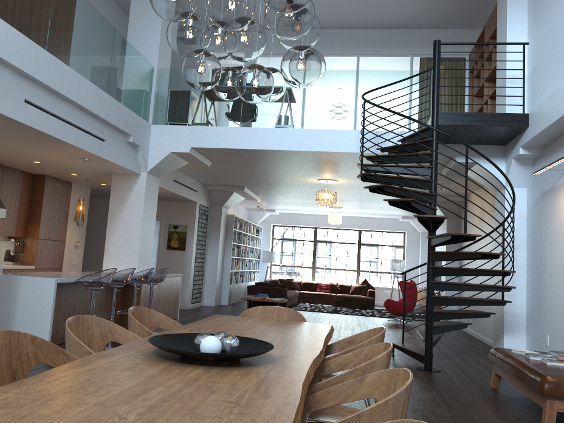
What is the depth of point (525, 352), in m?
5.562
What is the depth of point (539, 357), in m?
5.238
